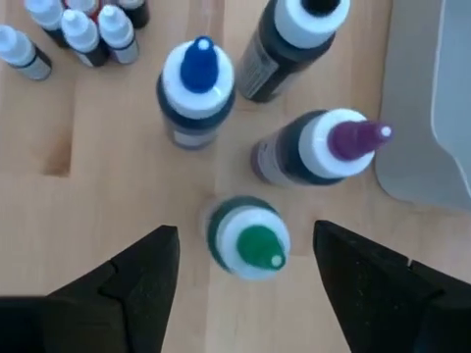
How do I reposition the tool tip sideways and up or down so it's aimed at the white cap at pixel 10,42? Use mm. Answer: 118 mm left / 64 mm up
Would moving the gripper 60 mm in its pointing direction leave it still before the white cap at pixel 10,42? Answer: yep
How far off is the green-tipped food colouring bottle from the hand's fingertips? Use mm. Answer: 7 mm
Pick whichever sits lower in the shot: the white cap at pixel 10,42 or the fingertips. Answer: the fingertips
